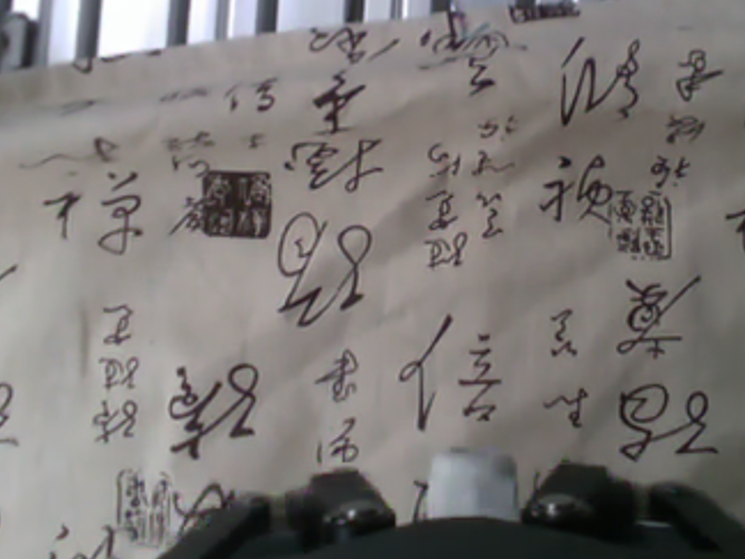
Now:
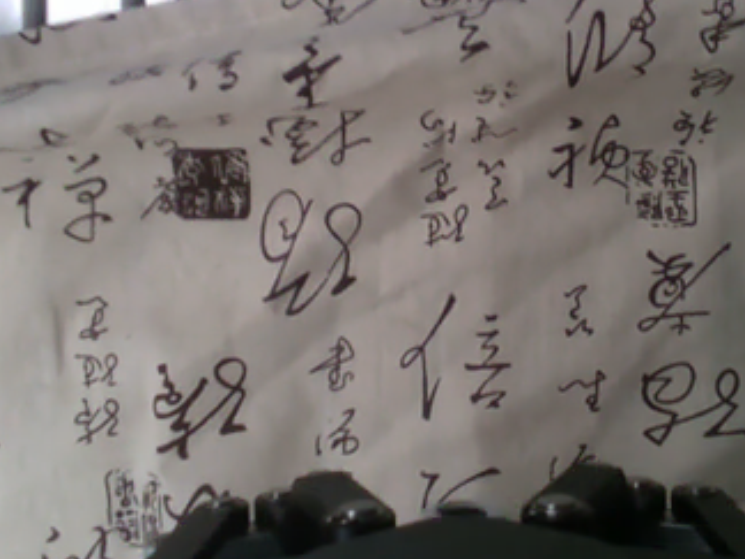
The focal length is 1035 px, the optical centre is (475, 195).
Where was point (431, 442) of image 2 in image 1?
[425, 452]
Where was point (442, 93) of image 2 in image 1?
[451, 125]
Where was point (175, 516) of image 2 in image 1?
[183, 513]
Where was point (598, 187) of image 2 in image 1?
[584, 221]
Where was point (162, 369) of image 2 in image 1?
[181, 371]
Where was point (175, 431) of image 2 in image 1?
[189, 431]
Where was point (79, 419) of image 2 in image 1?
[97, 420]
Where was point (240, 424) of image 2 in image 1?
[249, 428]
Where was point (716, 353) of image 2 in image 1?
[687, 376]
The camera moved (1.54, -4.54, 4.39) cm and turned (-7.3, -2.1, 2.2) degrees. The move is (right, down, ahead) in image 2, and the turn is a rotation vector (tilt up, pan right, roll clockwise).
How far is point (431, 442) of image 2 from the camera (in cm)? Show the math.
Match in image 1: (425, 452)
Lens distortion: small
With the camera's turn undone = (425, 452) rotated by (7.3, 2.1, -2.2) degrees = (471, 316)
Shift in y = 316 − 442 = -126 px
Pixels from centre = 316 − 195 = 121 px
Depth = (focal length × move down − pixels from centre × move ahead) / shift = (1035 × (-4.54) − 121 × 4.39) / (-126) = (-4698.9 − 531.19) / (-126) = -5230.09 / (-126) = 41.5 cm
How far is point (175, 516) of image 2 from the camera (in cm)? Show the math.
Match in image 1: (183, 513)
Lens distortion: small
With the camera's turn undone = (183, 513) rotated by (7.3, 2.1, -2.2) degrees = (241, 381)
Shift in y = 381 − 516 = -135 px
Pixels from centre = 381 − 195 = 186 px
Depth = (focal length × move down − pixels from centre × move ahead) / shift = (1035 × (-4.54) − 186 × 4.39) / (-135) = (-4698.9 − 816.54) / (-135) = -5515.44 / (-135) = 40.9 cm
